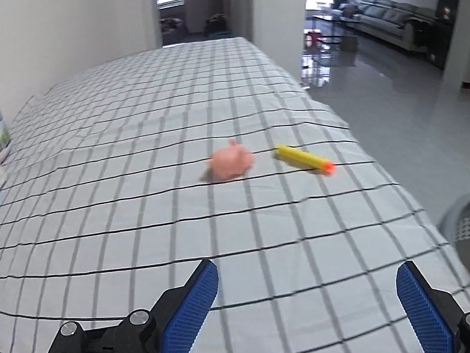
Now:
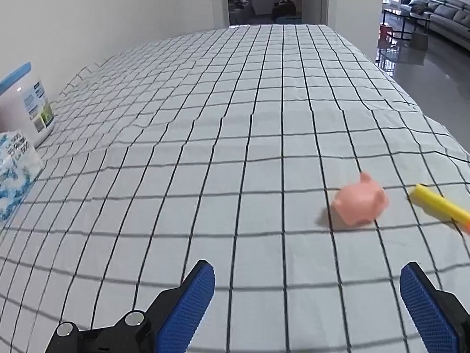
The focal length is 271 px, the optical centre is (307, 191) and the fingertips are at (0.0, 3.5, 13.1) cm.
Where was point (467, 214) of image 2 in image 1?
[323, 160]
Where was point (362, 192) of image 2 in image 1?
[228, 152]
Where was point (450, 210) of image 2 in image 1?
[307, 159]
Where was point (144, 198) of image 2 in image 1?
[84, 184]
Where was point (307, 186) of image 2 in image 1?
[197, 158]
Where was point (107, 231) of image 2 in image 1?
[58, 210]
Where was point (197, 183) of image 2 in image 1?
[120, 168]
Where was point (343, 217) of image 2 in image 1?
[219, 173]
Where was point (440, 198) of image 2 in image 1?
[301, 152]
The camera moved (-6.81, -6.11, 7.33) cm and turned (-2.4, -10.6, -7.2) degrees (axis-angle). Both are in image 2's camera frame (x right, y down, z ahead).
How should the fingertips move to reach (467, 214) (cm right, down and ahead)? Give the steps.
Same point in image 1: (323, 160)
Lens distortion: too large to triangulate
Depth ≈ 21.5 cm
Right of the camera ≈ 14.5 cm
Down from the camera ≈ 2.1 cm
Offset = (right, down, depth) - fingertips = (14.5, 2.1, 21.5) - (0.0, 3.5, 13.1) = (14.5, -1.4, 8.4) cm
Between the fingers? no
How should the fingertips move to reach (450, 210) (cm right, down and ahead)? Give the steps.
Same point in image 1: (307, 159)
Lens distortion: too large to triangulate
Depth ≈ 22.3 cm
Right of the camera ≈ 13.0 cm
Down from the camera ≈ 1.7 cm
Offset = (right, down, depth) - fingertips = (13.0, 1.7, 22.3) - (0.0, 3.5, 13.1) = (13.0, -1.8, 9.2) cm
Between the fingers? no
